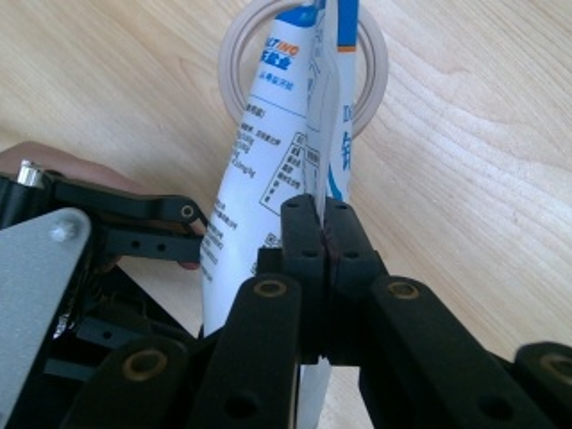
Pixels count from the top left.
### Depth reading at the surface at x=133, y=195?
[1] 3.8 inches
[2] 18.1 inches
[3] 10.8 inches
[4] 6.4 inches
[4]

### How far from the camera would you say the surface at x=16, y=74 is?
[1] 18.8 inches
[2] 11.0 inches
[2]

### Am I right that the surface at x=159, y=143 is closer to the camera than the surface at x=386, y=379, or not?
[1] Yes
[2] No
[2]

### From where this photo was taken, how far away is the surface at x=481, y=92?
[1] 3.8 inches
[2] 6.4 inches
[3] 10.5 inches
[3]

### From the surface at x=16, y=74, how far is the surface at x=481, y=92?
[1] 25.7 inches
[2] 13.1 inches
[2]

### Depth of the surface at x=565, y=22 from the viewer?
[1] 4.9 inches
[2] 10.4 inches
[2]

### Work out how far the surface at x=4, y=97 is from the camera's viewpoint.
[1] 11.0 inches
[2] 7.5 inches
[1]

